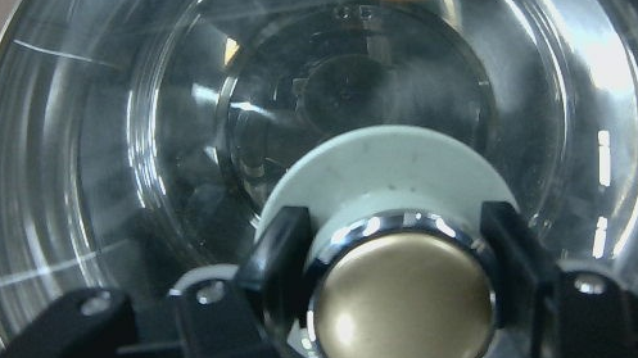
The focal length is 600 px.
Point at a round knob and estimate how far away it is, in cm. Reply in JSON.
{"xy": [403, 307], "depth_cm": 12.4}
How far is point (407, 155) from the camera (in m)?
0.14
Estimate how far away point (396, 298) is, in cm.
12.3
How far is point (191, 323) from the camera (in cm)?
9.9
